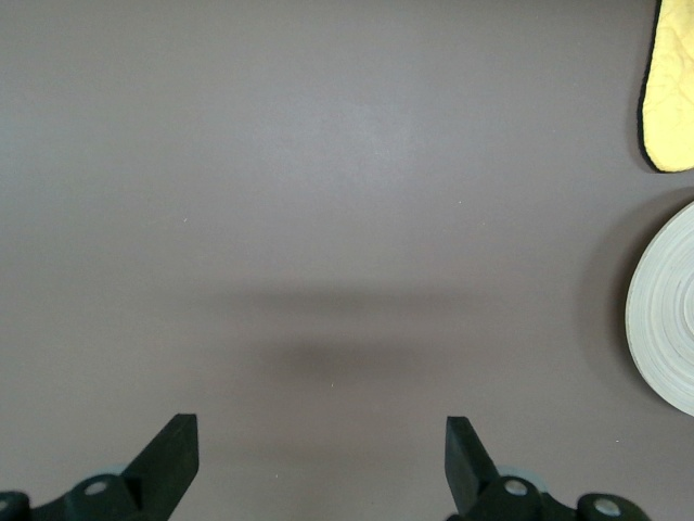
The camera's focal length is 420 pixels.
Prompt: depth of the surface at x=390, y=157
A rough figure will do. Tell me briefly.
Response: Depth: 0.51 meters.

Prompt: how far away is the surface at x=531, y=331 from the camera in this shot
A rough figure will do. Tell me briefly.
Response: The surface at x=531, y=331 sits about 0.53 meters away.

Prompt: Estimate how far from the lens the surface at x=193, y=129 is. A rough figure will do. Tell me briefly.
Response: It's 0.51 meters away.

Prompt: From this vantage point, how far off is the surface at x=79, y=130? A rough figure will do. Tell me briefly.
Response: Its depth is about 0.51 meters.

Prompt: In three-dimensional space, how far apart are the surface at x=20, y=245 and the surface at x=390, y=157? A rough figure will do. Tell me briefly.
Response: They're about 0.48 meters apart.

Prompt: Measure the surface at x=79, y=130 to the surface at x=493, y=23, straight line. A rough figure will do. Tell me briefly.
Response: My estimate is 0.51 meters.

